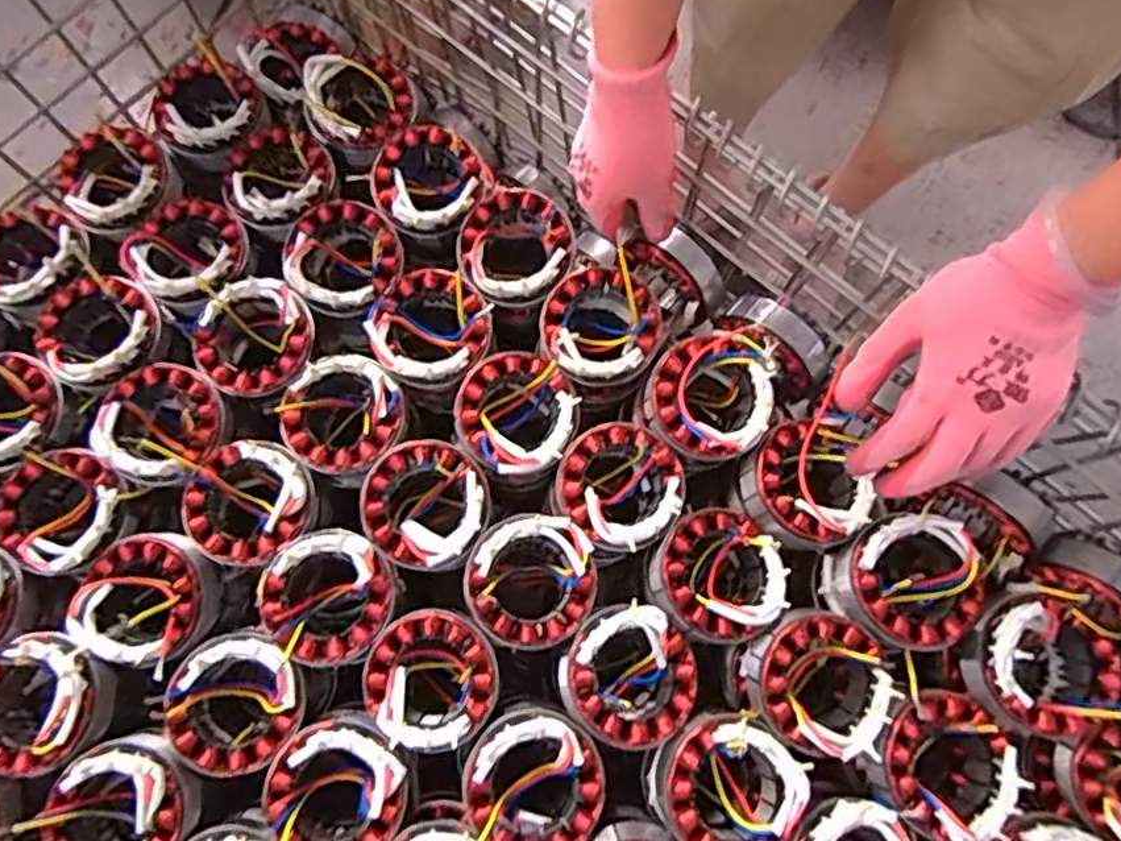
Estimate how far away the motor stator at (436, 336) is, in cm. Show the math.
Edges: (388, 373), (473, 288)
Real size ≈ 8.9 cm
Size in the image = √((473 − 388)² + (373 − 288)²) = 120 px
Focal length ≈ 750 px
Distance from the camera = focal length × real size / size in the image = 750 × 8.9 / 120 = 55.6 cm
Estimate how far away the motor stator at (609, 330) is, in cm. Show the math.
Edges: (553, 288), (646, 370)
Real size ≈ 9.1 cm
Size in the image = √((646 − 553)² + (370 − 288)²) = 124 px
Distance from the camera = focal length × real size / size in the image = 750 × 9.1 / 124 = 55.0 cm
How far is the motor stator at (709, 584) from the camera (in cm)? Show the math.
Edges: (646, 573), (789, 573)
Real size ≈ 9.9 cm
Size in the image = 789 − 646 = 143 px
Distance from the camera = focal length × real size / size in the image = 750 × 9.9 / 143 = 51.9 cm
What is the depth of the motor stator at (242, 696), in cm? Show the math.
Edges: (234, 633), (234, 777)
Real size ≈ 9.7 cm
Size in the image = 777 − 633 = 144 px
Distance from the camera = focal length × real size / size in the image = 750 × 9.7 / 144 = 50.5 cm
